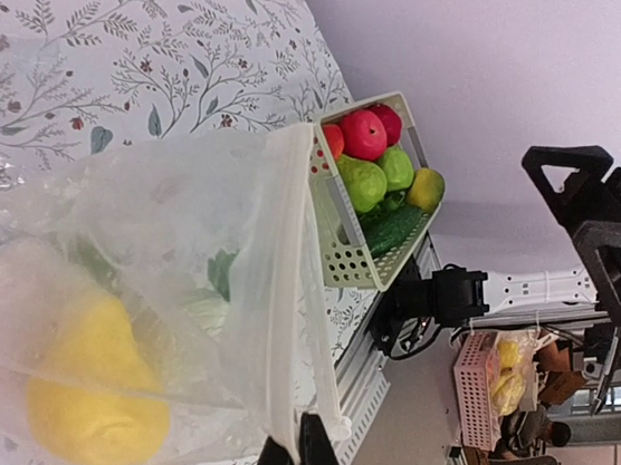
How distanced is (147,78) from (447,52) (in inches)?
18.94

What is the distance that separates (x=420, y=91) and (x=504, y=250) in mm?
358

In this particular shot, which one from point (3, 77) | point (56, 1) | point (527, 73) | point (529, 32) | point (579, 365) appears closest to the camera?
point (3, 77)

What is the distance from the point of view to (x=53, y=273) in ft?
0.776

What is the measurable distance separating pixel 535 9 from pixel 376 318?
54.8 cm

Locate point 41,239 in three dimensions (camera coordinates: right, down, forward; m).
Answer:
(-0.201, 0.005, 0.236)

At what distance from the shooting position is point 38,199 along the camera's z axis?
0.233 m

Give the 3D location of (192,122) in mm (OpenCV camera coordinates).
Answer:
(-116, -110, 354)

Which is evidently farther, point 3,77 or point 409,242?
point 409,242

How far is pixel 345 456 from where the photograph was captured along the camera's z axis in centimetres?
45.1

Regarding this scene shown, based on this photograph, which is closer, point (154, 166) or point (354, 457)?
point (154, 166)

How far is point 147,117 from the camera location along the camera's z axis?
0.315 m

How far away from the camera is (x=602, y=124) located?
1.633 ft

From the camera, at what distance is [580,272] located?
46.2 centimetres

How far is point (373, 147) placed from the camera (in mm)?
508

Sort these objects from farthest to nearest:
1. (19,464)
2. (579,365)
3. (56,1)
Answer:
(579,365) > (56,1) > (19,464)

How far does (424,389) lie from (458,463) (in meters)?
0.294

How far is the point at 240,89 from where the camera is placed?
1.357ft

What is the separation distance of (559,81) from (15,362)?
76.5cm

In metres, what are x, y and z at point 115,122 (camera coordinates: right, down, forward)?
(-0.166, -0.095, 0.288)

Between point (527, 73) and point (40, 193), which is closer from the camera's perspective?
point (40, 193)

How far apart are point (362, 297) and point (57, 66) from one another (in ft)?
1.533

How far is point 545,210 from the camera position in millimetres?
626
